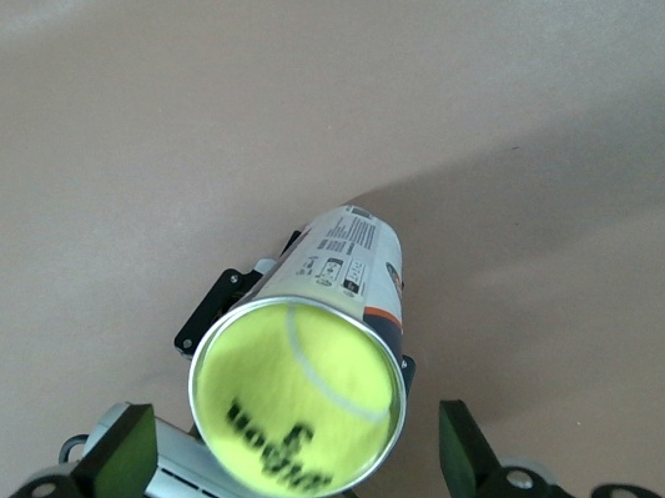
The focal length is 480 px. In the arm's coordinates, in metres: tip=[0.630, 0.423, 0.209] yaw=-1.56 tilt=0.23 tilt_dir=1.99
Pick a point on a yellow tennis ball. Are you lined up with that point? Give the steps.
Yellow tennis ball: at (292, 387)
Where the gripper would land: (297, 409)
Offset right in the picture ≈ 0.001 m
Offset up in the picture ≈ 0.013 m
Picture right, in the arm's axes = (cos(yaw), sin(yaw)) = (cos(-1.56), sin(-1.56)) = (0.011, -1.000)
Picture up, in the arm's axes = (-sin(yaw), cos(yaw)) = (1.000, 0.011)
Move = offset right × picture right + offset up × picture up = 0.001 × (0.011, -1.000) + 0.013 × (1.000, 0.011) = (0.013, -0.001) m
Target = tip + move = (0.630, 0.423) + (0.013, -0.001) = (0.643, 0.422) m
Length of the move = √(0.013² + (-0.001)²) = 0.013 m
Lined up (within 0.02 m)? 0.013 < 0.02, so yes
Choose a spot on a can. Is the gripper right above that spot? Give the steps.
Can: at (339, 268)
Where the gripper would land: (297, 409)
Offset right in the picture ≈ 0.008 m
Offset up in the picture ≈ 0.041 m
Picture right, in the arm's axes = (cos(yaw), sin(yaw)) = (cos(-1.56), sin(-1.56)) = (0.011, -1.000)
Picture up, in the arm's axes = (-sin(yaw), cos(yaw)) = (1.000, 0.011)
Move = offset right × picture right + offset up × picture up = 0.008 × (0.011, -1.000) + 0.041 × (1.000, 0.011) = (0.041, -0.008) m
Target = tip + move = (0.630, 0.423) + (0.041, -0.008) = (0.671, 0.415) m
Length of the move = √(0.041² + (-0.008)²) = 0.042 m
Lined up (within 0.02 m)? 0.042 ≥ 0.02, so no
